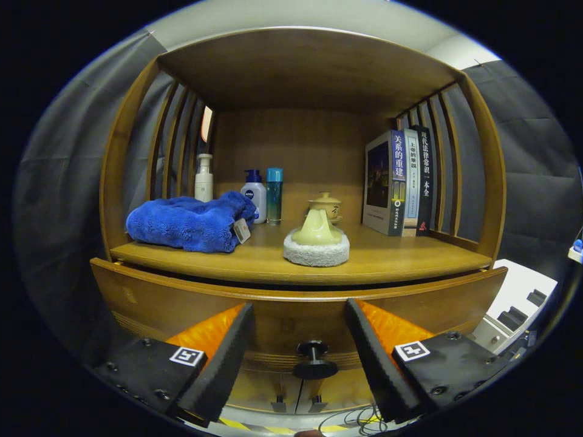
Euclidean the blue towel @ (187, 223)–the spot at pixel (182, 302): 11.2 centimeters.
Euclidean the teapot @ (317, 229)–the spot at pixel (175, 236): 17.0 centimeters.
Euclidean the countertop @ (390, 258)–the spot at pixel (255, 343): 19.3 centimeters.
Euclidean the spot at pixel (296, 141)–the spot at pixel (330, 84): 21.2 centimeters.
